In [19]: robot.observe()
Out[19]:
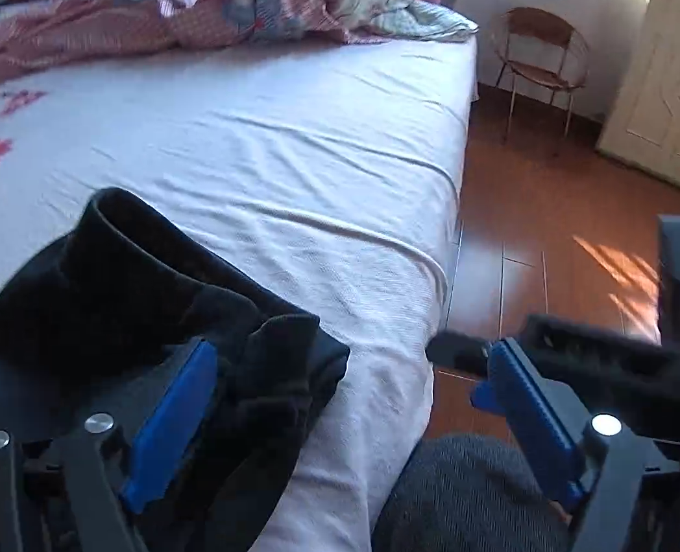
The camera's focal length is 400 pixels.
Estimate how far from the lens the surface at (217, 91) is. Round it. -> Around 55 cm.
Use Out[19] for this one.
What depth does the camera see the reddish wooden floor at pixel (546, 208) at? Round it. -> Around 128 cm.
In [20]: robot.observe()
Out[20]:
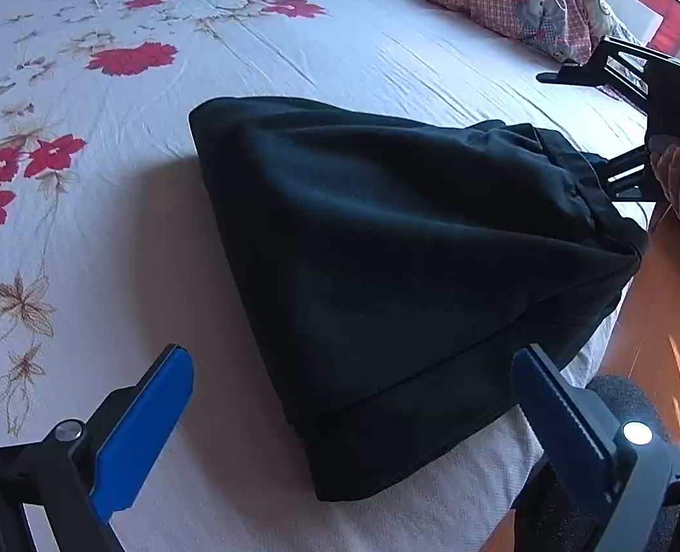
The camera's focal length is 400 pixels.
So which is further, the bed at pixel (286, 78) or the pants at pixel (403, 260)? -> The bed.
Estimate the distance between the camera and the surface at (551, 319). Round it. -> Around 23 cm.
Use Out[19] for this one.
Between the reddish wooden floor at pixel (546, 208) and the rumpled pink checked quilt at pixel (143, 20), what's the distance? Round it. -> Around 137 cm.
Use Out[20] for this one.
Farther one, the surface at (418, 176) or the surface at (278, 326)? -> The surface at (418, 176).
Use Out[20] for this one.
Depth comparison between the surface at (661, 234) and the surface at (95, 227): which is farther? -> The surface at (661, 234).
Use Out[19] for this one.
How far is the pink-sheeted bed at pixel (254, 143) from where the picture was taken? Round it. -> Around 45 cm.
